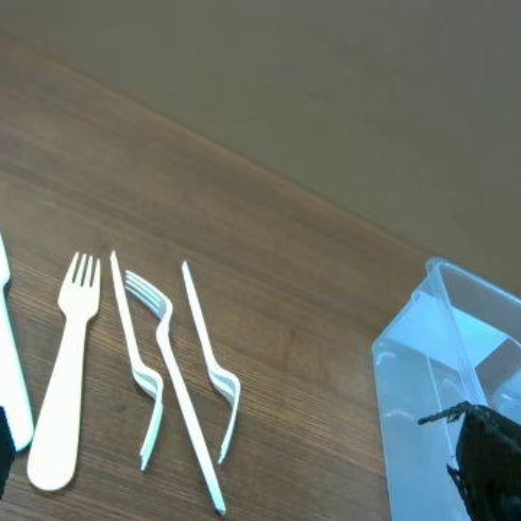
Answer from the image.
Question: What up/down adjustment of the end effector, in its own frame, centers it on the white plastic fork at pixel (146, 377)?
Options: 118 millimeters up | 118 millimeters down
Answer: 118 millimeters down

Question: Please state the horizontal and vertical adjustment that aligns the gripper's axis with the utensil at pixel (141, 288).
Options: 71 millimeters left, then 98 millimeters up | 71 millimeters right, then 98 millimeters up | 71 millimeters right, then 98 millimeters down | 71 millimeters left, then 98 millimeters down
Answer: 71 millimeters left, then 98 millimeters down

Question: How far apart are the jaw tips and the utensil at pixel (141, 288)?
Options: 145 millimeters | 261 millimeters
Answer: 261 millimeters

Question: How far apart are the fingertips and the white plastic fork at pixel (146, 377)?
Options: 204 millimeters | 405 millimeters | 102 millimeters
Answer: 204 millimeters

